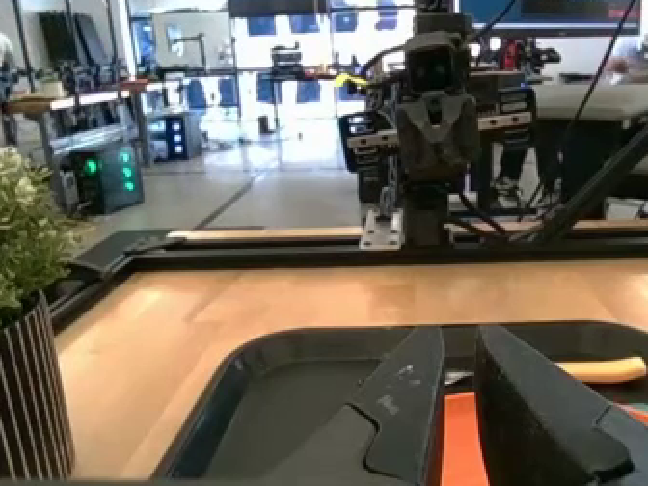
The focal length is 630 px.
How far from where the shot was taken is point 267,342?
52.3cm

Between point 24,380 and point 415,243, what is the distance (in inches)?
19.20

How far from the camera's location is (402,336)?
1.754 ft

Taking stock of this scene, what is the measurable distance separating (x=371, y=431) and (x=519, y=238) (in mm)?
720

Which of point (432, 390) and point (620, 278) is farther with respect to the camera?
point (620, 278)

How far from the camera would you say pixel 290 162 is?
5.353 meters

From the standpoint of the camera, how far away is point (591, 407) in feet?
0.226

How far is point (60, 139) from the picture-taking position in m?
4.313

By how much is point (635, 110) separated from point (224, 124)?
4.781 metres

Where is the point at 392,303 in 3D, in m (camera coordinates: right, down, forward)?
(0.072, 0.063, 0.640)

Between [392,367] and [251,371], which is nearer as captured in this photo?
[392,367]

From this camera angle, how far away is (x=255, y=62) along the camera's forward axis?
535.6 centimetres

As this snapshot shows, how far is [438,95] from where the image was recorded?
564 mm

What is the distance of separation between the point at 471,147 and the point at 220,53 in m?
5.081

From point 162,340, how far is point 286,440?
0.717ft

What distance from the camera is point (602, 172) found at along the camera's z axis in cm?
70.0

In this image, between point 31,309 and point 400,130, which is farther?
point 400,130

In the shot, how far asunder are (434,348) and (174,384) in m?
0.460

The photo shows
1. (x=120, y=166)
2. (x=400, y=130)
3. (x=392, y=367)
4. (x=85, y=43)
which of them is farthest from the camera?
(x=85, y=43)

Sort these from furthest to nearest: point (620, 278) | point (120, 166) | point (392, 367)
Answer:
1. point (120, 166)
2. point (620, 278)
3. point (392, 367)

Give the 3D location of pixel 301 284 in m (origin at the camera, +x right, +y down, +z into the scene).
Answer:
(-0.023, 0.047, 0.713)

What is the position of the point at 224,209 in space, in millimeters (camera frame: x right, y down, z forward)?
(-605, -209, 4014)

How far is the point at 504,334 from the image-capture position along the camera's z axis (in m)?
0.097
